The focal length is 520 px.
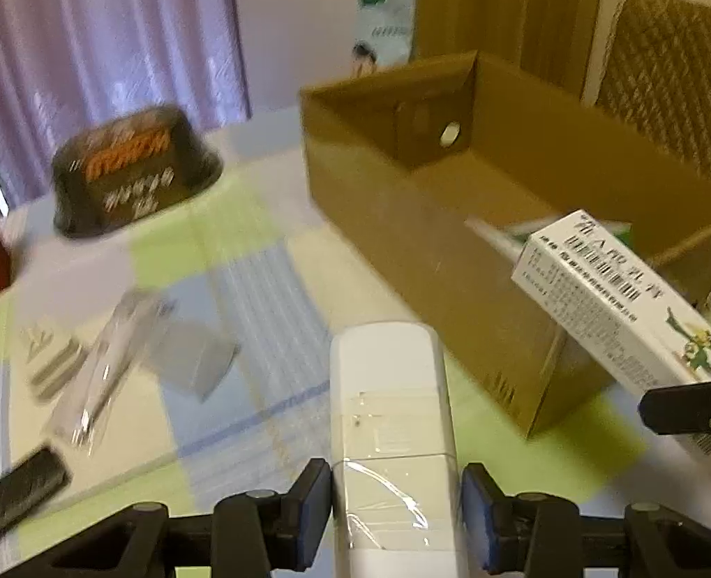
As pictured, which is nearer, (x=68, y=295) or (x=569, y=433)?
(x=569, y=433)

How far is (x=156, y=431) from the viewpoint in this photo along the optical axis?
350 mm

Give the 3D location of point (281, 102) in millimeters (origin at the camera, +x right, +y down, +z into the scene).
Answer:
(-189, -468, 1239)

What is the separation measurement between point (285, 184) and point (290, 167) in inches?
1.37

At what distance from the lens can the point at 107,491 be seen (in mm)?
315

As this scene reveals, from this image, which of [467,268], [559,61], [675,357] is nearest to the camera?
[675,357]

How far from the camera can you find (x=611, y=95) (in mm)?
833

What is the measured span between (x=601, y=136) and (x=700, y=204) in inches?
4.39

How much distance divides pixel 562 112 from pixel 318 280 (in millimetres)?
276

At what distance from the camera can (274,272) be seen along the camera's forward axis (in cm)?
46.3

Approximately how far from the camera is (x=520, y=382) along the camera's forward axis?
307mm

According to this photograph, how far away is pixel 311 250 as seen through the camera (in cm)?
48.3

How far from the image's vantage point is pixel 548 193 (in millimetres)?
508

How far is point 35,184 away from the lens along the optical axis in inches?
52.33

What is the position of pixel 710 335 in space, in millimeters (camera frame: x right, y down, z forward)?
(140, 15, 172)

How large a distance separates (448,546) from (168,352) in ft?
1.072

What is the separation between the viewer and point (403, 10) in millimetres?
504

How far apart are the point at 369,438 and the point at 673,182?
354mm

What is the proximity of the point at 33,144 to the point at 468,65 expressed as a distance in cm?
129.7

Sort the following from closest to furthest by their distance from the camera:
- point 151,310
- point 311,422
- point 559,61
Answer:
point 311,422
point 151,310
point 559,61

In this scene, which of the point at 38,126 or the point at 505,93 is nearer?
the point at 505,93

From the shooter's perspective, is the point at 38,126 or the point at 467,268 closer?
the point at 467,268

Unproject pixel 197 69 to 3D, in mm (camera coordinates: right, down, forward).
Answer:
(-462, -641, 1370)
